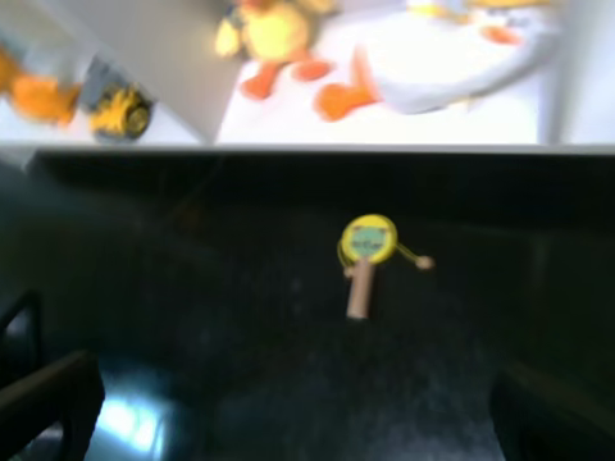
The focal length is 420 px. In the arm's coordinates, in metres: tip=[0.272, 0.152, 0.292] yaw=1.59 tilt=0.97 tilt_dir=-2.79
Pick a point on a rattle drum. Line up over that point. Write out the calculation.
Rattle drum: at (365, 263)
Going straight down, the gripper lands at: (453, 399)
Error right in the picture ≈ -0.065 m
Error up in the picture ≈ 0.119 m
Picture right, in the arm's axes = (cos(yaw), sin(yaw)) = (cos(1.59), sin(1.59)) = (-0.019, 1.000)
Picture up, in the arm's axes = (-sin(yaw), cos(yaw)) = (-1.000, -0.019)
Move = error right × picture right + error up × picture up = -0.065 × (-0.019, 1.000) + 0.119 × (-1.000, -0.019) = (-0.118, -0.067) m
Target = tip + move = (0.272, 0.152) + (-0.118, -0.067) = (0.154, 0.085) m
Length of the move = √((-0.118)² + (-0.067)²) = 0.136 m
Lined up to begin with (within 0.02 m)? 0.136 ≥ 0.02, so no
